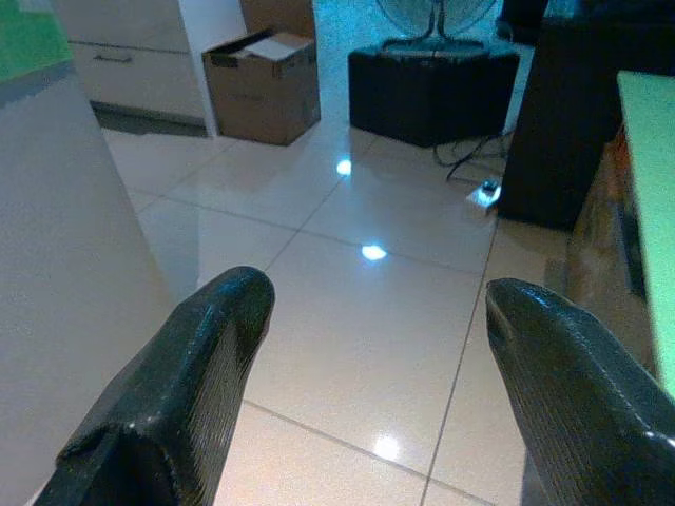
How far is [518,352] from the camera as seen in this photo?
0.084 metres

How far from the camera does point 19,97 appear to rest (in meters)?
0.511

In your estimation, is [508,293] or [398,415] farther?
[398,415]

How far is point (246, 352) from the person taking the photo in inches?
3.55

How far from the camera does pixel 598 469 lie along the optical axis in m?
0.060

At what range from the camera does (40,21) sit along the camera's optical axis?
1.668 ft

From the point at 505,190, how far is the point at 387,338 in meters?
0.534

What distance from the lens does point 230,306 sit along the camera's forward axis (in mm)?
79

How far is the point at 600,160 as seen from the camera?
3.252ft

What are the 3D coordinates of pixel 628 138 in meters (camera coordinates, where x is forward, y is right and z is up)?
(0.455, 0.308, 0.123)

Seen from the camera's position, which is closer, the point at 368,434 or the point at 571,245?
the point at 368,434

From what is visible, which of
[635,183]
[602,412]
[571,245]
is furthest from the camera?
[571,245]

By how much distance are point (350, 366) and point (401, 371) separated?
106 mm

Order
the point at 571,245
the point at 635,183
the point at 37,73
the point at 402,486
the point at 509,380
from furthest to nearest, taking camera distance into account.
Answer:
the point at 571,245 > the point at 402,486 > the point at 37,73 > the point at 635,183 > the point at 509,380

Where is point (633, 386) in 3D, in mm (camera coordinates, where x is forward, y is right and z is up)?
(62, 43, -19)

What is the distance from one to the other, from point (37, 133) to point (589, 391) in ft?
2.168

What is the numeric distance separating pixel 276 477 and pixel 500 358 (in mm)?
765

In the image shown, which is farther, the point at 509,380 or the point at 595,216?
the point at 595,216

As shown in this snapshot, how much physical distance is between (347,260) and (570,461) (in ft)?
3.516

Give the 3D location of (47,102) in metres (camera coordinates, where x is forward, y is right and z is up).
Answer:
(0.544, -0.376, 0.193)

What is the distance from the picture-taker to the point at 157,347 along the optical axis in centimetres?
6.8

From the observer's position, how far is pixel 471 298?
1022 mm

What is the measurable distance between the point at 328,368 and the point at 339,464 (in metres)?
0.194
